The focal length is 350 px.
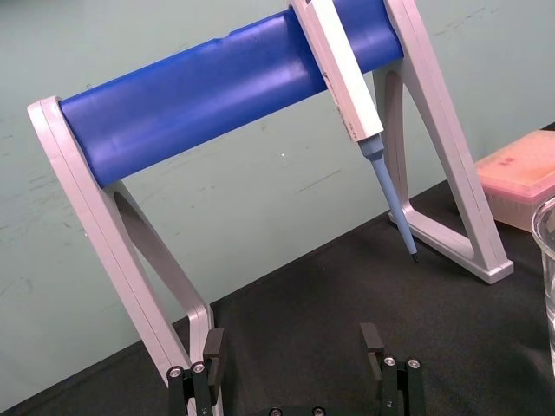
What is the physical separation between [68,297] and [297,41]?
65.3 cm

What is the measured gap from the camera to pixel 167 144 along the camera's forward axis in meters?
0.27

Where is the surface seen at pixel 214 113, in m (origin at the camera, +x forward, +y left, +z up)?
(0.266, 0.051, 0.074)

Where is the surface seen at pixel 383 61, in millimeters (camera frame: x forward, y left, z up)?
(271, -82, 116)

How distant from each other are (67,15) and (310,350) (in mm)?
611

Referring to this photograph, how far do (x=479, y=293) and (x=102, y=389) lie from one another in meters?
0.37

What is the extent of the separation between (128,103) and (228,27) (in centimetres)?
41.1

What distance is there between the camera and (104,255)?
0.871 ft

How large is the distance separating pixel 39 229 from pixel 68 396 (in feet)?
1.16

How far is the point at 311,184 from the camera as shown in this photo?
0.70m

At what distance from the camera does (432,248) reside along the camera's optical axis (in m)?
0.34

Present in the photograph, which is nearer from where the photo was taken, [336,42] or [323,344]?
[336,42]

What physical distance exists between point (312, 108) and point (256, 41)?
16.01 inches

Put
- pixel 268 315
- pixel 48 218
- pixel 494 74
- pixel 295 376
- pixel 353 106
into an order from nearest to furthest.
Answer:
pixel 353 106 < pixel 295 376 < pixel 268 315 < pixel 48 218 < pixel 494 74

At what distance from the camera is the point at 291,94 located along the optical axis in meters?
0.27

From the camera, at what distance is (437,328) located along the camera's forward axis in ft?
0.87

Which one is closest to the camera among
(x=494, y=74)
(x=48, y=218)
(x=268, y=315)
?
(x=268, y=315)

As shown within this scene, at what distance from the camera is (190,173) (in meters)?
0.64

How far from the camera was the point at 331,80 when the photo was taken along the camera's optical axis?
0.24 m

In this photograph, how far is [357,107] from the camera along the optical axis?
0.759 feet

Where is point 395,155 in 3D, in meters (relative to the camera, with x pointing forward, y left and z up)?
(0.349, -0.116, 0.053)

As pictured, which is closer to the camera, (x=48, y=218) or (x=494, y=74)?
(x=48, y=218)

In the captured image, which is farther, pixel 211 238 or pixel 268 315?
pixel 211 238
